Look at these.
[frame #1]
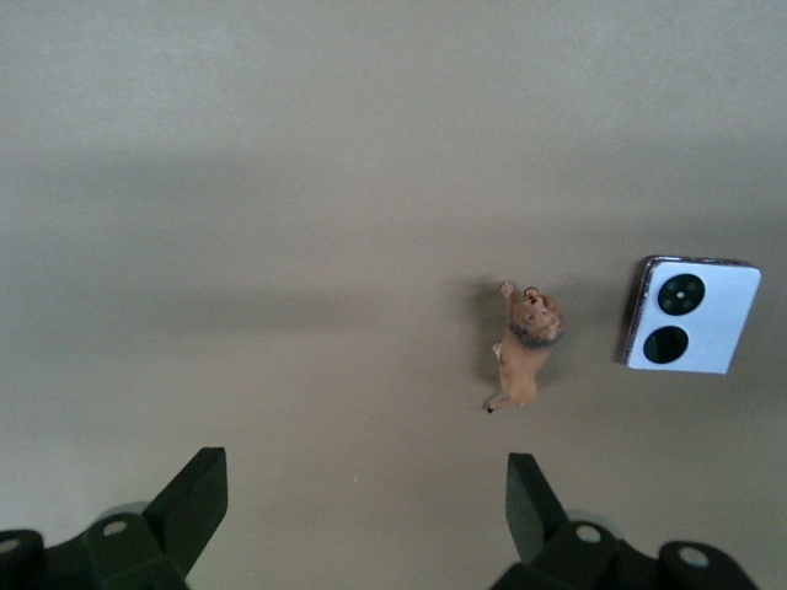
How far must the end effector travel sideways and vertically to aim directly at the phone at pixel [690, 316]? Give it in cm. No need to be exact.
22 to the right and 4 up
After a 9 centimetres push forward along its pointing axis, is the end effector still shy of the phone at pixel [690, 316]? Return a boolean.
true
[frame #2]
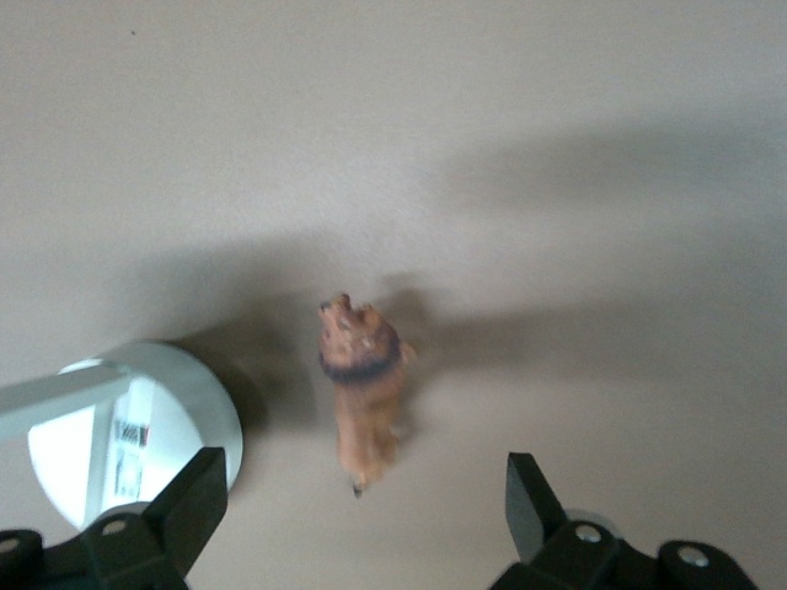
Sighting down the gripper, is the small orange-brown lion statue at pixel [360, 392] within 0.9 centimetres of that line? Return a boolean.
false
